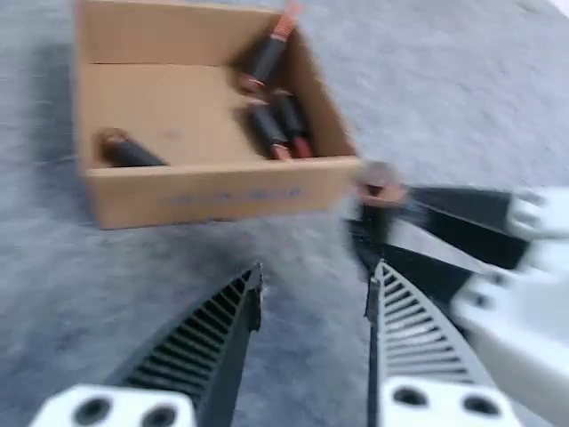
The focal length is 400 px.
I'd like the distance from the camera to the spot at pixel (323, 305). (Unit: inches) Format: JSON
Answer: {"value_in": 9.7}
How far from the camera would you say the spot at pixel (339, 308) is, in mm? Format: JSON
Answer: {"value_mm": 247}
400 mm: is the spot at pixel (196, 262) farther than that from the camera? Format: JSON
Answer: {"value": false}
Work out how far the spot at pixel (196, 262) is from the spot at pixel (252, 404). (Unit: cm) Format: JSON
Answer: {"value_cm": 8.5}
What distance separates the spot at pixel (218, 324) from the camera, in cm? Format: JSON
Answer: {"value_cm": 10.4}
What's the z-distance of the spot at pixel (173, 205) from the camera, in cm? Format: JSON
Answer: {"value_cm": 23.0}
